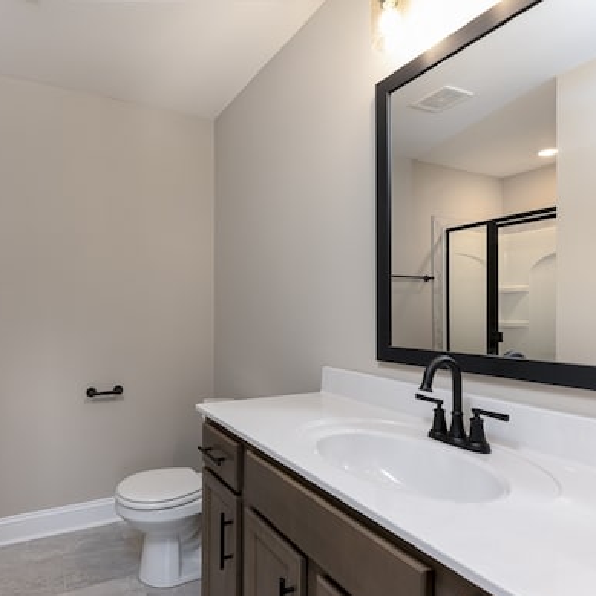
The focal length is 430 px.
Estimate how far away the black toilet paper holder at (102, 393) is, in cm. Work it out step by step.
Endpoints: (85, 393), (124, 390)
Real size ≈ 21.7 cm
Apparent size = √((124 - 85)² + (393 - 390)²) = 39 px
Distance = focal length × real size / apparent size = 430 × 21.7 / 39 = 239.3 cm
